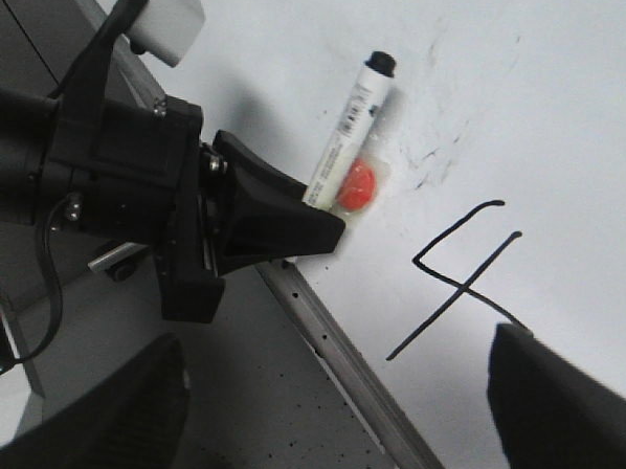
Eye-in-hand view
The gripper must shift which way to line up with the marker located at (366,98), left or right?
From what I can see, right.
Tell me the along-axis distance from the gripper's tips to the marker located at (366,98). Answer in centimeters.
About 16.5 cm, forward only.
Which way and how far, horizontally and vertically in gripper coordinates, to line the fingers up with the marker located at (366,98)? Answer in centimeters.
The gripper should go 1.6 cm right and 4.1 cm up.
